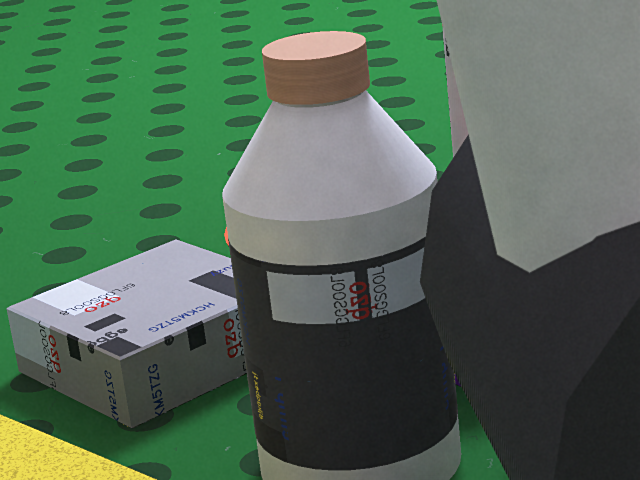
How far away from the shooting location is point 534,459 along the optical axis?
0.278m

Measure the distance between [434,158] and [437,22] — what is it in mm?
261

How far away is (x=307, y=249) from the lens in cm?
45.5

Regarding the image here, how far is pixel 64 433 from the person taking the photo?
55.4 cm

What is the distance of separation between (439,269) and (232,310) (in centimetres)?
22.7

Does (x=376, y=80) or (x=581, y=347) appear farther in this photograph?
(x=376, y=80)

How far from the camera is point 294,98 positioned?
1.499ft

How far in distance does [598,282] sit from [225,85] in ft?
2.231

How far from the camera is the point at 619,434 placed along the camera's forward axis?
0.267 m

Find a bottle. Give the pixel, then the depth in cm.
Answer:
[337,278], 45.7 cm

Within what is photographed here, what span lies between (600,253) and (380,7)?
31.93 inches

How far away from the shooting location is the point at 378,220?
45.4cm

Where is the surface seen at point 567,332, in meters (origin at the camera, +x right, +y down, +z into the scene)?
(0.042, 0.016, 0.274)

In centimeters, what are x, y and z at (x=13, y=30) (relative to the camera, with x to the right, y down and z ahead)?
(-21.3, -14.5, 112.7)

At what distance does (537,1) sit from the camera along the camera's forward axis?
0.266 metres

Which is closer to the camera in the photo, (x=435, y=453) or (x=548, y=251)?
(x=548, y=251)

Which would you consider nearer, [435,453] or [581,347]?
[581,347]

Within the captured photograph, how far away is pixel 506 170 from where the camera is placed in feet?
0.951
